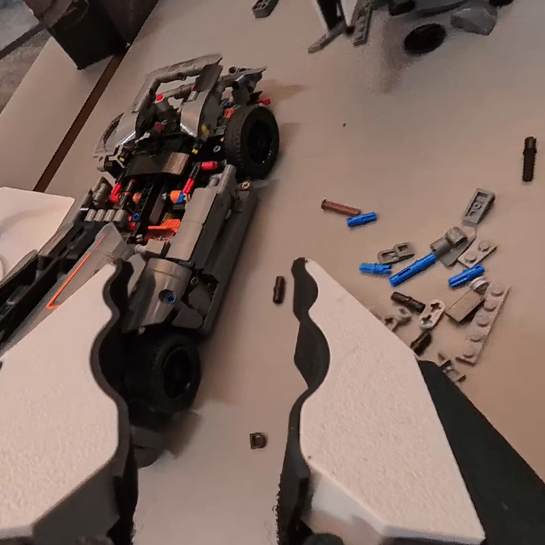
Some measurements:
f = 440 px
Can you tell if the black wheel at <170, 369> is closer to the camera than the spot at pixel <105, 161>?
yes
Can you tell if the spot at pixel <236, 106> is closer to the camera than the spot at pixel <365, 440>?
no
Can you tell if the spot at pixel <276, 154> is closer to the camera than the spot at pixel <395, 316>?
no
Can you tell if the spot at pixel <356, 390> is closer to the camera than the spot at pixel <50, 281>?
yes
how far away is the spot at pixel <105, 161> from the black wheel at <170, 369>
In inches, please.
7 inches
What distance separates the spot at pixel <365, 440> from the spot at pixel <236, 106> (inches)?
11 inches
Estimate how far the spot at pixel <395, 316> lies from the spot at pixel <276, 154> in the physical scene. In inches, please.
6 inches
